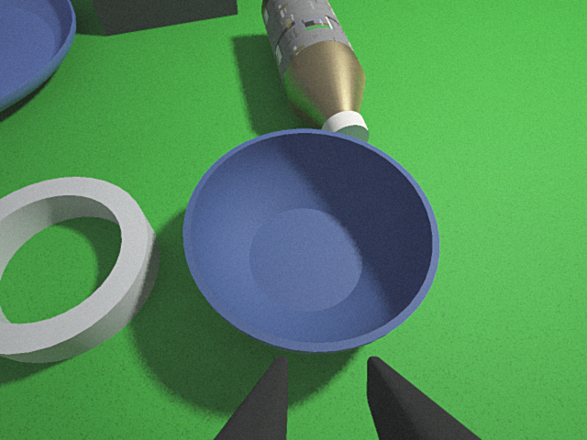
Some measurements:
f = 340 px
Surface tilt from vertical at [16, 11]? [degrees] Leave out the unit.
89
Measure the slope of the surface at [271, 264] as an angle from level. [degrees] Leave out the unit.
0
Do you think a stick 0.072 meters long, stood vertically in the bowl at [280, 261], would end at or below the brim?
no
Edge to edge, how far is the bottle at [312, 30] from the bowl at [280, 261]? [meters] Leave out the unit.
0.006
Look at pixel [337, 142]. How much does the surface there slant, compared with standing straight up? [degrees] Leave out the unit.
4
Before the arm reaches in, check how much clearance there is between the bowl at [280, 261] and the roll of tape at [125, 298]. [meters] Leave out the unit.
0.027
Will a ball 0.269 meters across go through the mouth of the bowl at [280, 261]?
no
